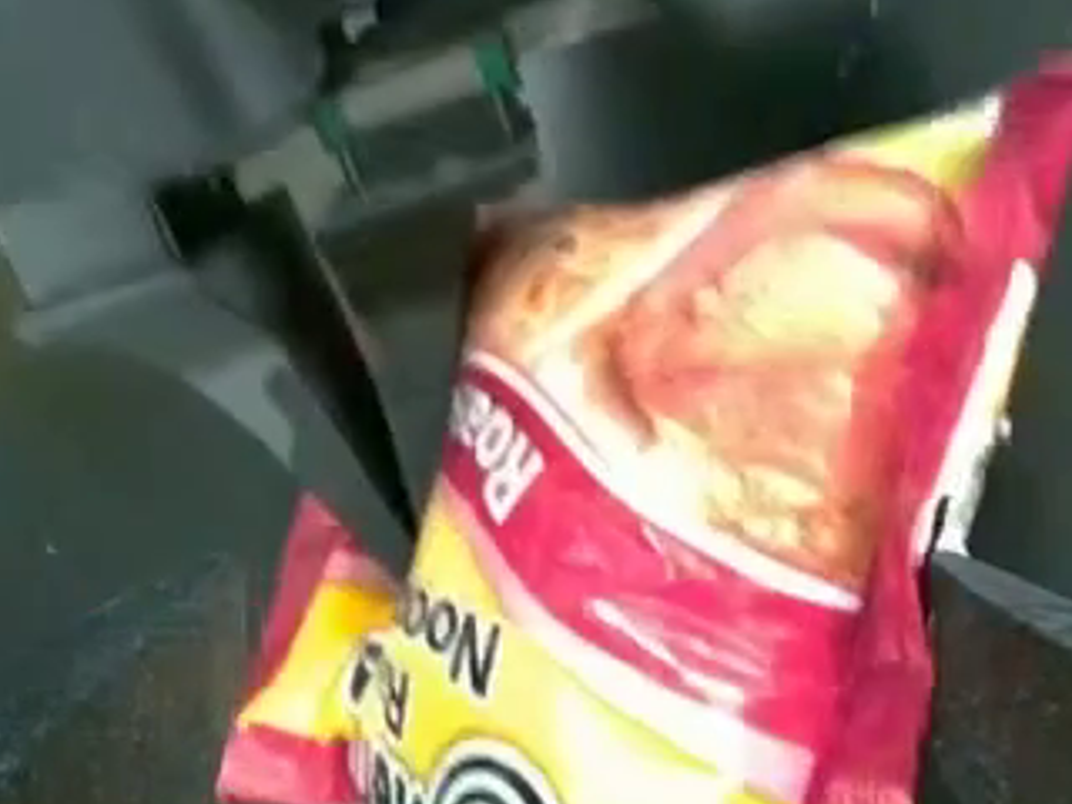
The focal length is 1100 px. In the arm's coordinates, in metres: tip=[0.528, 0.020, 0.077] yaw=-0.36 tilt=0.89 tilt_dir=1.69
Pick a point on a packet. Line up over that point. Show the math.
Packet: at (604, 718)
Spot straight below the gripper: (668, 647)
Error right in the image ≈ -0.009 m
Error up in the image ≈ -0.007 m
Image right, in the arm's axes = (cos(yaw), sin(yaw)) = (cos(-0.36), sin(-0.36)) = (0.936, -0.352)
Image up, in the arm's axes = (-sin(yaw), cos(yaw)) = (0.352, 0.936)
Move = error right * image right + error up * image up = -0.009 * (0.936, -0.352) + (-0.007) * (0.352, 0.936) = (-0.011, -0.003) m
Goal = tip + move = (0.528, 0.020) + (-0.011, -0.003) = (0.517, 0.017) m
Distance to move = sqrt((-0.011)^2 + (-0.003)^2) = 0.011 m
Already lined up (within 0.02 m)? 0.011 < 0.02, so yes
